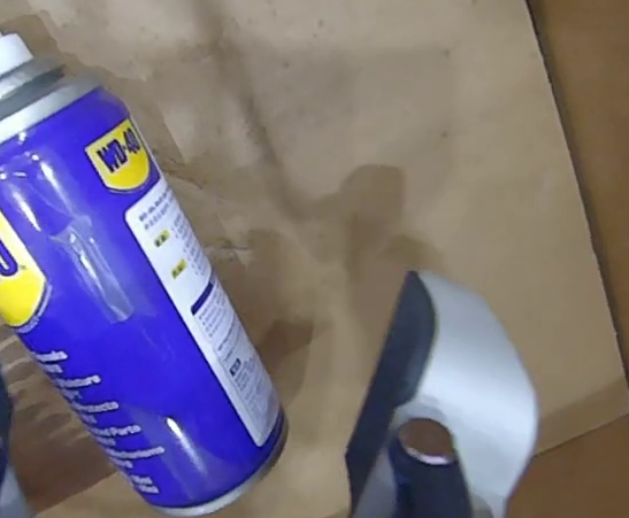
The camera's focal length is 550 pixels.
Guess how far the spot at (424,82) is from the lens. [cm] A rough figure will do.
14 centimetres

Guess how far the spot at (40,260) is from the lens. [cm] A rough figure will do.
10 centimetres

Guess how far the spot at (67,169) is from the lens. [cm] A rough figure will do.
9 centimetres

